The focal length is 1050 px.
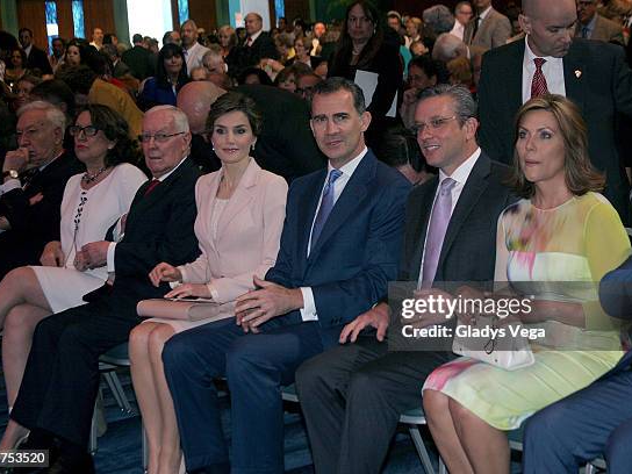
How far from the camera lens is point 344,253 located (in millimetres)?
3730

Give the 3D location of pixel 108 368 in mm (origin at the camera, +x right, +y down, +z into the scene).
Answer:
(-912, 580, 4632)

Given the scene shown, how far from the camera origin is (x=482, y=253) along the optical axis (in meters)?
3.42

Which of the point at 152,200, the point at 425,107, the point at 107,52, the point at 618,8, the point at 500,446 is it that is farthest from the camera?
the point at 107,52

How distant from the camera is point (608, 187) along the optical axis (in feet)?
13.5

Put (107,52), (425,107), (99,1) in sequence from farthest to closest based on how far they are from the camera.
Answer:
1. (99,1)
2. (107,52)
3. (425,107)

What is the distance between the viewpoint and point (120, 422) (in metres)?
4.96

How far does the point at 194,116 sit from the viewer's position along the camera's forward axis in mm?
5466

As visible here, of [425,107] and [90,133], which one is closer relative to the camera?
[425,107]

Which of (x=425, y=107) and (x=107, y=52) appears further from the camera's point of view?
(x=107, y=52)

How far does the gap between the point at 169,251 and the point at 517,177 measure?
1651mm

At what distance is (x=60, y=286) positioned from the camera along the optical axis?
4622mm

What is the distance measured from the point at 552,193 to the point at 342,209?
2.70 feet

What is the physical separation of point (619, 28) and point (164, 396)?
15.7 ft

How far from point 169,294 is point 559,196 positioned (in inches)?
61.0

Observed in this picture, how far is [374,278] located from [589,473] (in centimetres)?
99

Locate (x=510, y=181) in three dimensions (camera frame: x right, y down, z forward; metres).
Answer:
(0.63, -0.18, 3.38)

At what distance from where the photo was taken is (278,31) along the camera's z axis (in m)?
17.3

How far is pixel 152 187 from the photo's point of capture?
4.50m

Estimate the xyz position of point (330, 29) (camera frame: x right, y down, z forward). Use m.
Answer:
(0.19, -2.76, 13.98)

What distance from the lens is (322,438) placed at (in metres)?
3.40

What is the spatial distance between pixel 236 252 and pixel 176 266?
34cm

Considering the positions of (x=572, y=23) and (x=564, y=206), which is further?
(x=572, y=23)
